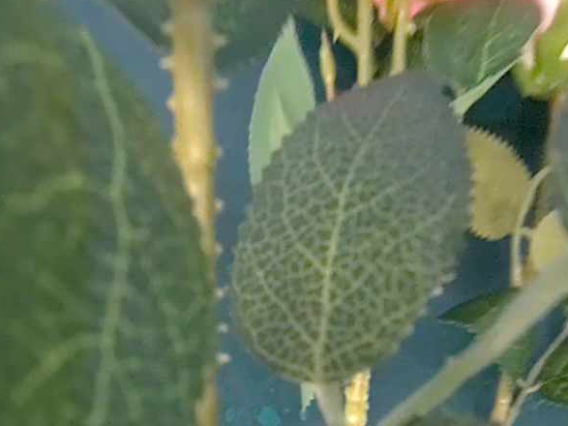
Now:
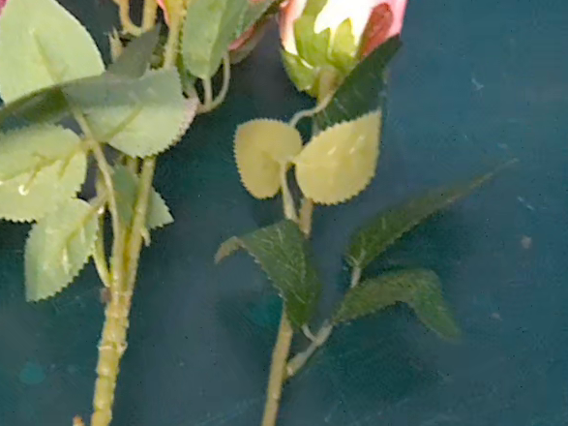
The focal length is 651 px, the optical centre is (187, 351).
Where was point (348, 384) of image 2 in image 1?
out of view
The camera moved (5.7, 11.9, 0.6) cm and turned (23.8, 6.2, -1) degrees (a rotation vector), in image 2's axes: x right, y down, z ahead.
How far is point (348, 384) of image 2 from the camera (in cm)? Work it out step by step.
In image 1: out of view, so can't triangulate
Depth ≈ 21.9 cm
